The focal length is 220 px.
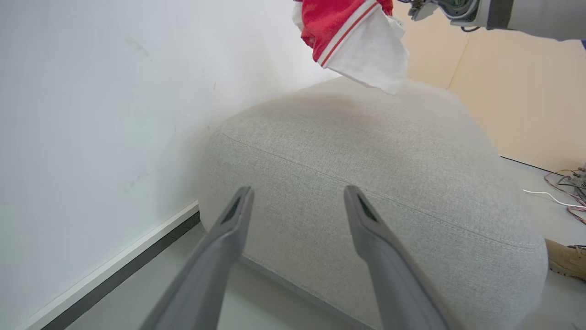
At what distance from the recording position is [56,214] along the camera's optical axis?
31.7 centimetres

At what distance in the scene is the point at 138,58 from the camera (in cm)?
34.8

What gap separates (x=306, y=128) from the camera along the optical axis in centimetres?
37.8

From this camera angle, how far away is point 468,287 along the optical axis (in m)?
0.262

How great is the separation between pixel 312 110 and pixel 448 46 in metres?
1.406

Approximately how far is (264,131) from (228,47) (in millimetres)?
274

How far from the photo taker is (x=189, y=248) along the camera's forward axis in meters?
0.551

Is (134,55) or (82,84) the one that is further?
(134,55)

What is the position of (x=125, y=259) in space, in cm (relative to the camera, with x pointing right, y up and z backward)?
(-34.1, -17.3, -44.1)

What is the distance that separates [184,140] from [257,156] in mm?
235

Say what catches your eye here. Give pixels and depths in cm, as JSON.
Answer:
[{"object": "grey seat", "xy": [366, 151], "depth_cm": 33.9}]

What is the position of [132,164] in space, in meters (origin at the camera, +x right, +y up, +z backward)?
(-0.294, 0.017, -0.400)

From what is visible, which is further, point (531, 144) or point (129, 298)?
point (531, 144)

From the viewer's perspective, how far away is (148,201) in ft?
1.502

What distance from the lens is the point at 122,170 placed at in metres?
0.389

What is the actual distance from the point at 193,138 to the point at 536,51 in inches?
68.43

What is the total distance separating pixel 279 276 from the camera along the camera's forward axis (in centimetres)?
42.0

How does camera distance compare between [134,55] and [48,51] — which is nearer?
[48,51]
